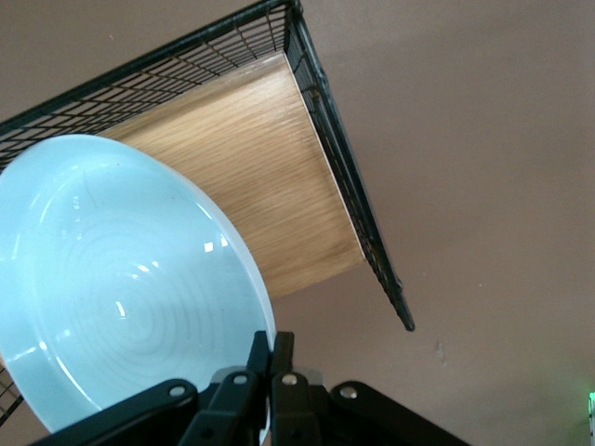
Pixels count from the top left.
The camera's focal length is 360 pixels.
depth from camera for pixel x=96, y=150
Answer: 15.2cm.
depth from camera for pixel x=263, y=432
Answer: 12.9cm.
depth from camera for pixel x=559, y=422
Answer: 54.2cm.
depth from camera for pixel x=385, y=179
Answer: 40.6cm.
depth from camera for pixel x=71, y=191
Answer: 16.8cm.
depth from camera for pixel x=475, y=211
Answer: 42.4cm.
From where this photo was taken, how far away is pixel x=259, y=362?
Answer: 13.1cm.
